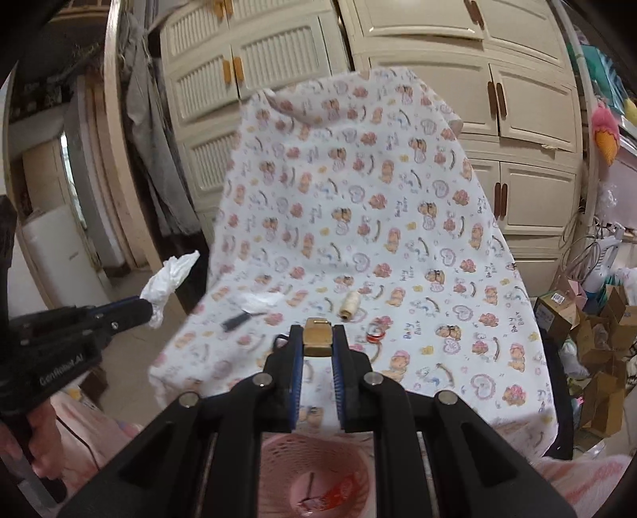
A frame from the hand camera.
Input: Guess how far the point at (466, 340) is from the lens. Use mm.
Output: 270 mm
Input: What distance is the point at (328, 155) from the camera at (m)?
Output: 0.466 m
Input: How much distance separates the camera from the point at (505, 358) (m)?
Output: 0.225 m
